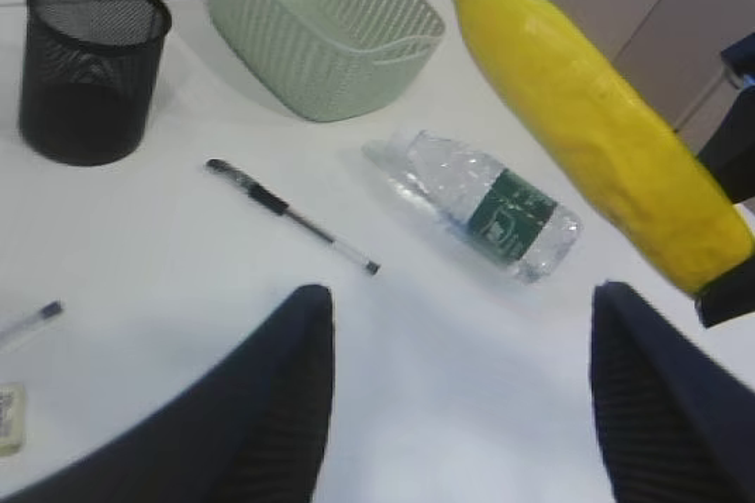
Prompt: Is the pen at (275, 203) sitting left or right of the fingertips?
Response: left

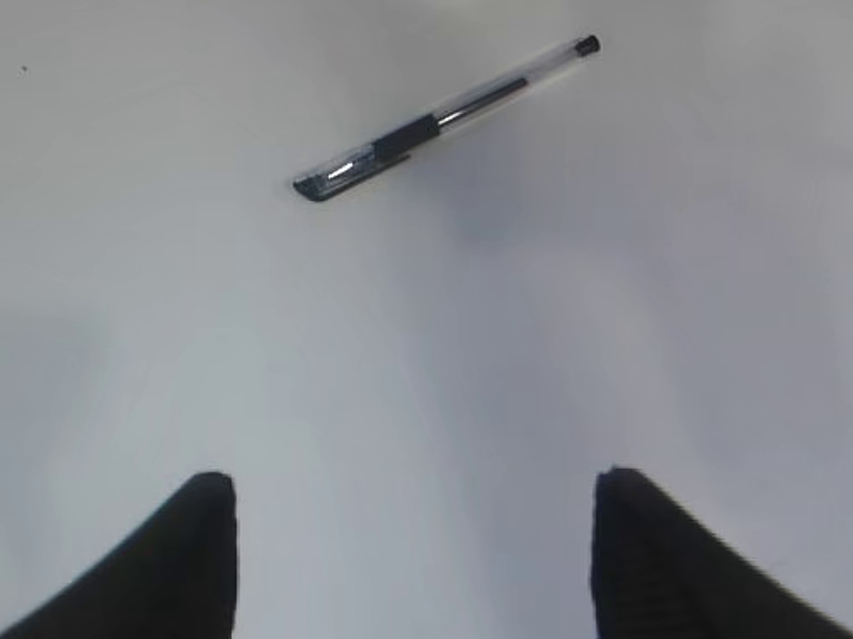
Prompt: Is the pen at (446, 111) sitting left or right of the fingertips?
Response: right

